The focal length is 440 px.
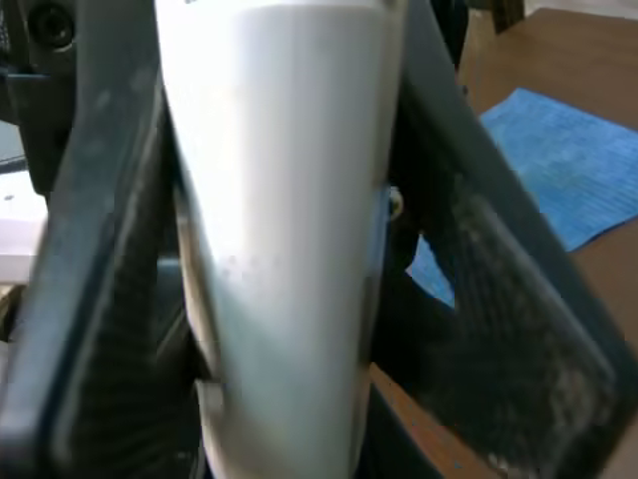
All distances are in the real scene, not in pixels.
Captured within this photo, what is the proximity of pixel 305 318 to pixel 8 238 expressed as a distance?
21.7 centimetres

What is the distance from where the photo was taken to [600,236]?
1.509 feet

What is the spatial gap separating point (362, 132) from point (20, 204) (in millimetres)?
220

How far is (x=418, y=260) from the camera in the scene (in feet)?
1.798

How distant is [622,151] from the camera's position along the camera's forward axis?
1.688 feet

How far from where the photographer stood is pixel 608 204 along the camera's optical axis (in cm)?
47.7

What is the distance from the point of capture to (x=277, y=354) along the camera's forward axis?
0.196 feet

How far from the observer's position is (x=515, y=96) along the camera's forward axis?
0.674 m

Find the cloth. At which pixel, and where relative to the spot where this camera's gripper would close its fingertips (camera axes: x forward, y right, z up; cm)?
[604, 173], offset (40.7, 32.1, 10.4)

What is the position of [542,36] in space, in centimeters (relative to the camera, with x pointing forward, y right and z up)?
(75.2, 36.8, 33.6)

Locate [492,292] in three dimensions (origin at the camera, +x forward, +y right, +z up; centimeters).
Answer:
(5.8, 2.2, -0.7)

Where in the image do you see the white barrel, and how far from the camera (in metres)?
(285, 200), 0.052 metres

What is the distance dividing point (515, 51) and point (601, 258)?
0.468 meters

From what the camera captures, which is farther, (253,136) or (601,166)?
(601,166)

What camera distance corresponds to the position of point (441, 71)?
66mm

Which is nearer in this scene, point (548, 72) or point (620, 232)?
point (620, 232)

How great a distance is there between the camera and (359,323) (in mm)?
64

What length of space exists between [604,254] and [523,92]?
323 millimetres

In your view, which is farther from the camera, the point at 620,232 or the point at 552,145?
the point at 552,145
